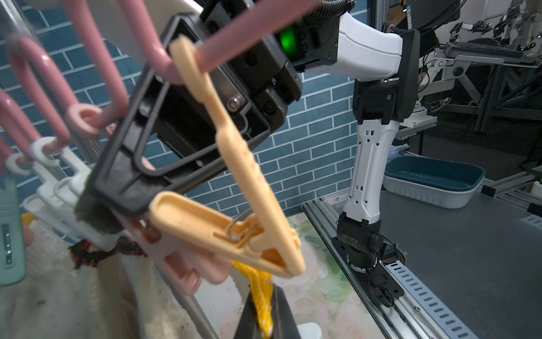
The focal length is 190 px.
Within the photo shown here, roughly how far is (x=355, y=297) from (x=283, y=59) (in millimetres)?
488

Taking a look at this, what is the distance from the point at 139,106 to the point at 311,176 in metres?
0.70

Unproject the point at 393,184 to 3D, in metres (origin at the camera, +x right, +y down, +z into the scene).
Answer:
(0.463, 0.010, 0.680)

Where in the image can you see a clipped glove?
(127, 291)

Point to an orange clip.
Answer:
(235, 229)

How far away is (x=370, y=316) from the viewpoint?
0.39 metres

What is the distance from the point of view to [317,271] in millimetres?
500

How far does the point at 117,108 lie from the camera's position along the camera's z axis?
0.204ft

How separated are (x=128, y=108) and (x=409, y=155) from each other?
95.3 centimetres

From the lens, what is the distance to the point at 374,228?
414 millimetres

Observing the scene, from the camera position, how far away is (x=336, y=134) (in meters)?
0.69

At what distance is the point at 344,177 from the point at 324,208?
157mm

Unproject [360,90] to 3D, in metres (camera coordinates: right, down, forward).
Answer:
(0.189, -0.168, 0.373)

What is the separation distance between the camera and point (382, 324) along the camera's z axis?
374 mm

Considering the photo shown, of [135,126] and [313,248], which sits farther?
[313,248]

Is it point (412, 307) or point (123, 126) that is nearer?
point (123, 126)

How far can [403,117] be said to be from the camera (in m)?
0.35

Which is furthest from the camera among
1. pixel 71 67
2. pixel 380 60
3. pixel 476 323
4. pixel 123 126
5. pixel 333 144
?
pixel 333 144

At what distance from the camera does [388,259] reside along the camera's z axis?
18.91 inches
